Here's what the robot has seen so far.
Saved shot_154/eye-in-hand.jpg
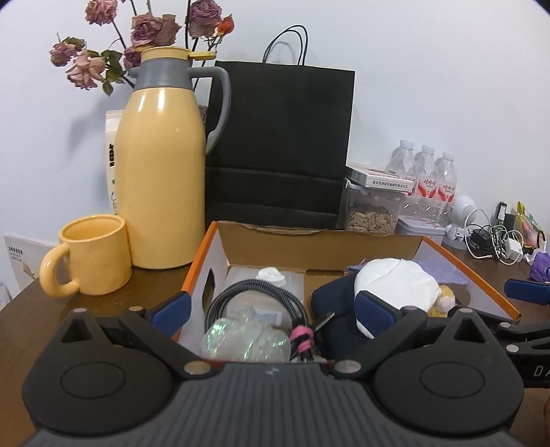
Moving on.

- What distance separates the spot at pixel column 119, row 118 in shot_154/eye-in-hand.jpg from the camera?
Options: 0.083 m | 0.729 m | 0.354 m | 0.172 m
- 0.354 m
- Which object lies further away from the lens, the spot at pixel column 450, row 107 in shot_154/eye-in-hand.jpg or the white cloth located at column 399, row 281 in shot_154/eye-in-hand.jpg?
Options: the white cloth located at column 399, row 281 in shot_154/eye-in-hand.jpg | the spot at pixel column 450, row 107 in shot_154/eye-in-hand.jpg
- the spot at pixel column 450, row 107 in shot_154/eye-in-hand.jpg
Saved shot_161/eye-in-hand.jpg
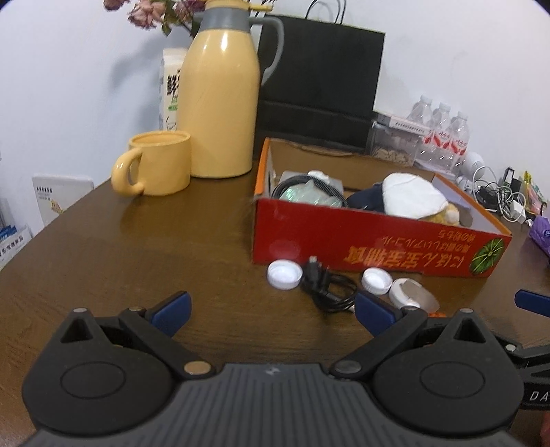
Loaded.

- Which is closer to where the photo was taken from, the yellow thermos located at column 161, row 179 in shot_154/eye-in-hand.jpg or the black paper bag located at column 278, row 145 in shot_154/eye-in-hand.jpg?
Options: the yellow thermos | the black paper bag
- the yellow thermos
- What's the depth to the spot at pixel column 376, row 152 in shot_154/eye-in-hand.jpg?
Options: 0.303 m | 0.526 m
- 0.526 m
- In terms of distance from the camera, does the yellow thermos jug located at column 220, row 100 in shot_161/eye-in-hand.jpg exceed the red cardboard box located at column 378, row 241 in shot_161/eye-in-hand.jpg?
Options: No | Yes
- Yes
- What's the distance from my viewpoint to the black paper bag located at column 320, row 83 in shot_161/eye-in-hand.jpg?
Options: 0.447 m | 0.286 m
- 0.447 m
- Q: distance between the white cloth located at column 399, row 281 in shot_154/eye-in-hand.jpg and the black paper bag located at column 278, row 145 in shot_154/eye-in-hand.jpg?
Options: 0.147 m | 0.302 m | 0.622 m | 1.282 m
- 0.302 m
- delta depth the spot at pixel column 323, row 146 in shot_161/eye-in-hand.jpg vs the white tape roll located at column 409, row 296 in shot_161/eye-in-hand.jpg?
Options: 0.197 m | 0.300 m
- 0.300 m
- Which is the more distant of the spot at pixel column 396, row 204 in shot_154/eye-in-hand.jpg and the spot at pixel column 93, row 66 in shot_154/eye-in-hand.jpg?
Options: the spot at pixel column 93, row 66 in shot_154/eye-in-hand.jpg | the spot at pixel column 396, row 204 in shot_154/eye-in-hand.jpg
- the spot at pixel column 396, row 204 in shot_154/eye-in-hand.jpg
